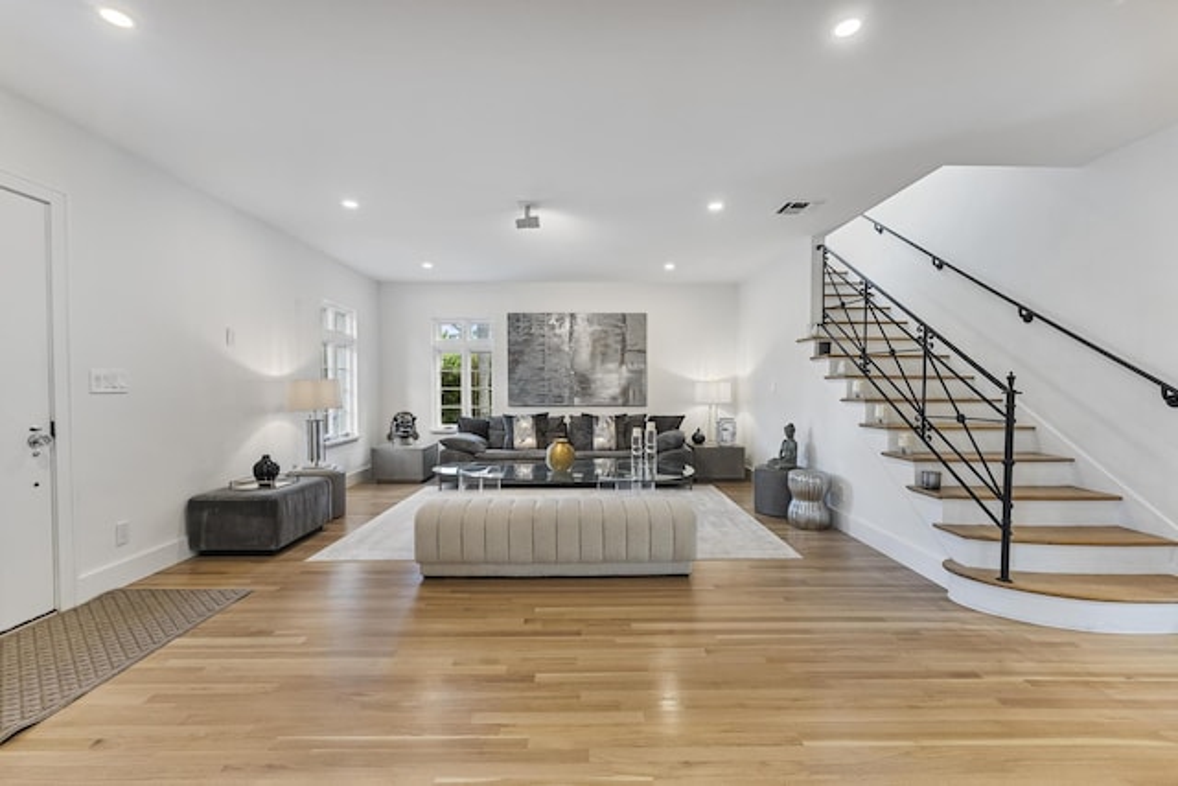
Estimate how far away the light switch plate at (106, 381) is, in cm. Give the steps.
Endpoints: (88, 381), (129, 381)
Actual size: about 25.5 cm
Size in pixels = 129 - 88 = 41 px
Focal length: about 540 px
Distance from the camera = focal length * actual size / size in pixels = 540 * 25.5 / 41 = 335.9 cm
